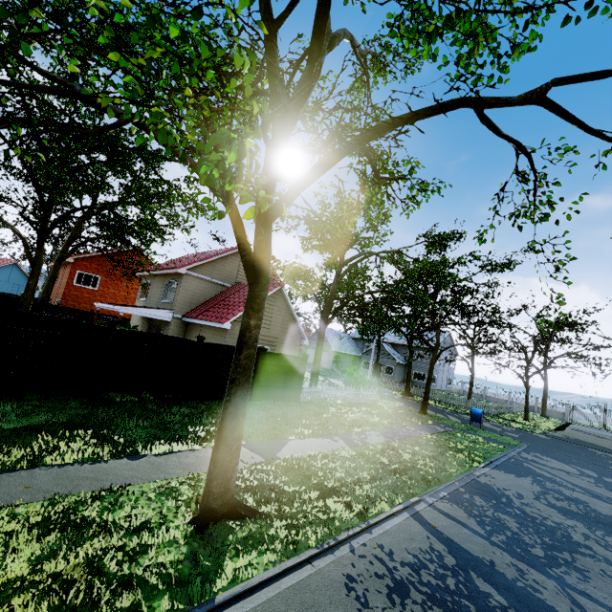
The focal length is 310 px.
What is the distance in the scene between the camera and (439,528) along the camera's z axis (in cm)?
641

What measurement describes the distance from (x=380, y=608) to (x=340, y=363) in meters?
45.1

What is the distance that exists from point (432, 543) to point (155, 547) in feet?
16.0

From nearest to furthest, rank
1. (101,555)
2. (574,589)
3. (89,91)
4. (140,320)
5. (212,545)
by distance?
(89,91) → (101,555) → (212,545) → (574,589) → (140,320)

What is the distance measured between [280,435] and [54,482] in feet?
20.3

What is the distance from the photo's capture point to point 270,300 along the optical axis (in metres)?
19.4

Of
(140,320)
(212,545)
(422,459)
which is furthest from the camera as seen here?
(140,320)

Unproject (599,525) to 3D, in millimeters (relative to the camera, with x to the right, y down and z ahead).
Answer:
(7842, 5872, 8188)

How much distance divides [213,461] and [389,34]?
6978mm

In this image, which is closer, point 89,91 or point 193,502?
point 89,91

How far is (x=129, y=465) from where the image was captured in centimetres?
624

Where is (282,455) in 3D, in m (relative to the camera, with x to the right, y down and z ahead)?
(-0.64, 4.12, 8.41)

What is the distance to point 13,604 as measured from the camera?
3.08m

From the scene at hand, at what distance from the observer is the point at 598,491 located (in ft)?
37.4

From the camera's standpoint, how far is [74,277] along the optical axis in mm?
29156

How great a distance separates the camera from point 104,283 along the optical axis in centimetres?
3094

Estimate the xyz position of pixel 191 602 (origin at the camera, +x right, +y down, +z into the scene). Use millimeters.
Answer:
(-1339, 3479, 3586)

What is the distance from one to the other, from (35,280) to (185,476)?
15.4 metres

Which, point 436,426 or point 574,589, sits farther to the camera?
point 436,426

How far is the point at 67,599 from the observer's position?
3244 millimetres

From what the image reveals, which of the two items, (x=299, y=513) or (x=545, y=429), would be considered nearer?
(x=299, y=513)

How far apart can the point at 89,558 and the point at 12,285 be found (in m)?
57.3

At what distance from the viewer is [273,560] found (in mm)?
4516
